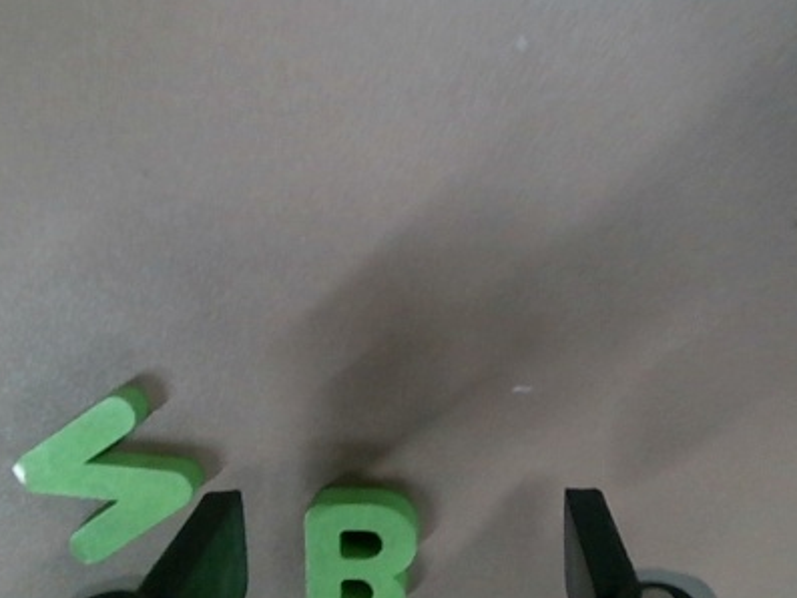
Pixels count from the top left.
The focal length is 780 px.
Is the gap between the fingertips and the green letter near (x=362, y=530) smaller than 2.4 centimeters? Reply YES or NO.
YES
